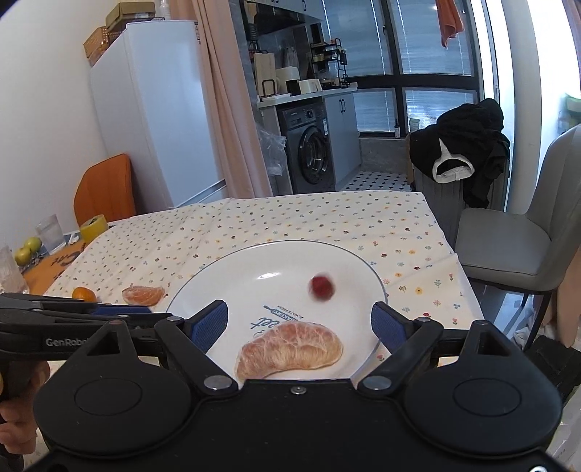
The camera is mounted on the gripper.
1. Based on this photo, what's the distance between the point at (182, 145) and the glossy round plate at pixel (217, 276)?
972 mm.
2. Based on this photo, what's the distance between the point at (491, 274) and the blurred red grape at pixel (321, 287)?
708 mm.
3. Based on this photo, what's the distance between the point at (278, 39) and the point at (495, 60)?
2010 mm.
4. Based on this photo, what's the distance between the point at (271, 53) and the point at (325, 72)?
1173 mm.
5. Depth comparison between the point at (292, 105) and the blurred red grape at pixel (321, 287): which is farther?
The point at (292, 105).
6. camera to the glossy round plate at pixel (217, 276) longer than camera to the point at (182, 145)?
No.
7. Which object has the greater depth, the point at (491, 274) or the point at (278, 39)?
The point at (278, 39).
